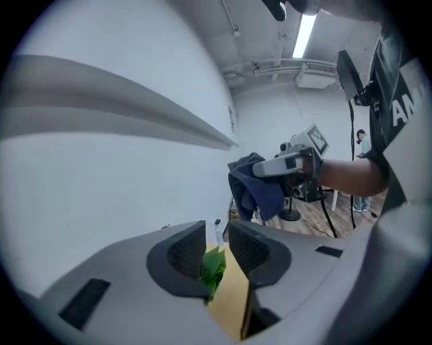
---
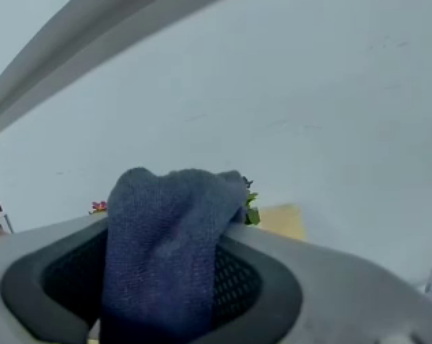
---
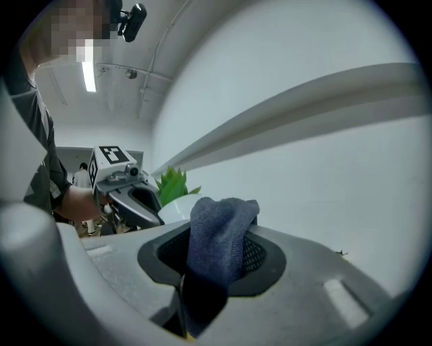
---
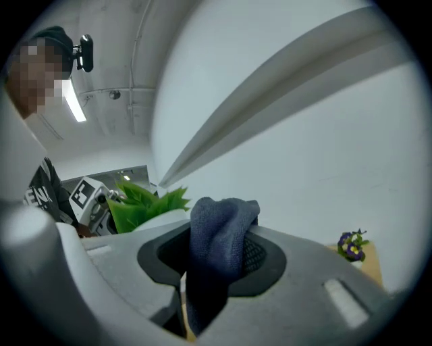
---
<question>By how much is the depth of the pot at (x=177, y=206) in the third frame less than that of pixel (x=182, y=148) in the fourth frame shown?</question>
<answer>25.6 inches</answer>
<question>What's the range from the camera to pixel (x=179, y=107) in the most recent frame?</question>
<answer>29.4 inches</answer>
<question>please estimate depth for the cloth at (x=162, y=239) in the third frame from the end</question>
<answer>3.5 inches</answer>
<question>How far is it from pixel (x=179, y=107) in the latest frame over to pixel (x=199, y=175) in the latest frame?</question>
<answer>25.3 inches</answer>
